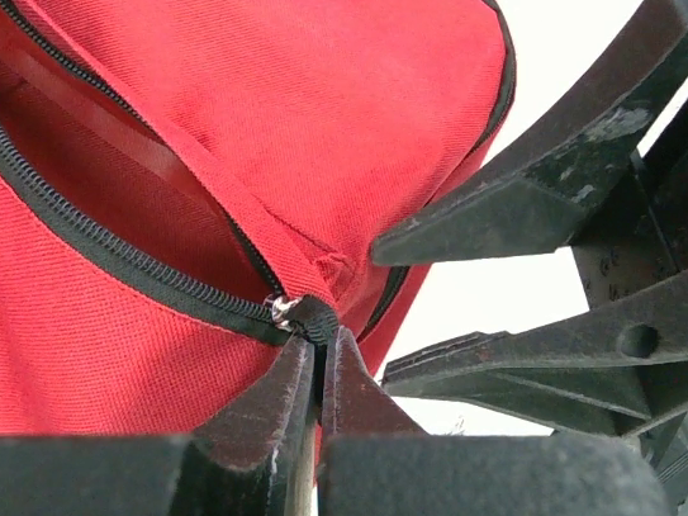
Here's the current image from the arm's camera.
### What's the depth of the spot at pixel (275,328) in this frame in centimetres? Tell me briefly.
Somewhere near 16.0 cm.

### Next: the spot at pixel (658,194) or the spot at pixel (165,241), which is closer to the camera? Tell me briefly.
The nearer one is the spot at pixel (658,194).

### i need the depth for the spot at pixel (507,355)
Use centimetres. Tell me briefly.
It's 14.9 cm away.

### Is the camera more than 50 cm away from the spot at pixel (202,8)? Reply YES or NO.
NO

